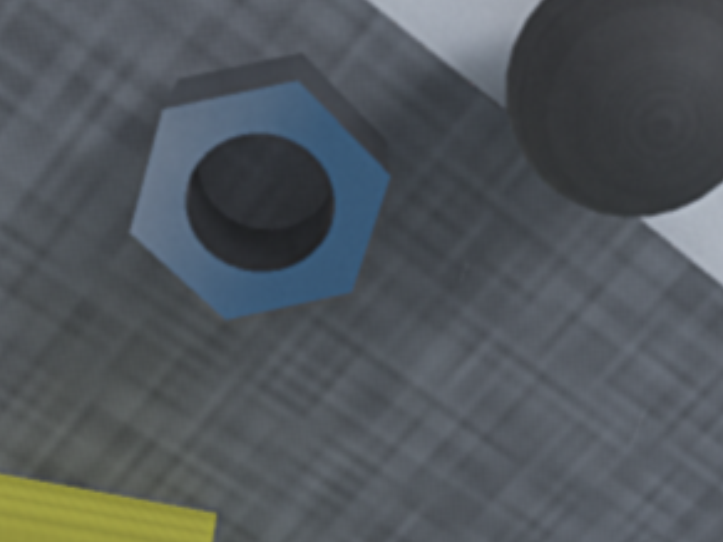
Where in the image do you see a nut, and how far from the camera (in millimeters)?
[247, 252], 224 millimeters

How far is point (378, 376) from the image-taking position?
0.25 metres

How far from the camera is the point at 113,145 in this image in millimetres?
229

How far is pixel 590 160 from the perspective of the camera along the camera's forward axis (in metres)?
0.19

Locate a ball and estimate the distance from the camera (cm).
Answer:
(634,88), 18.3 cm

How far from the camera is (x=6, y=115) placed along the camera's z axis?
0.743 ft

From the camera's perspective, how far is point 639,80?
7.18 inches

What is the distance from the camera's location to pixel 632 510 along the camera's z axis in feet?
0.86
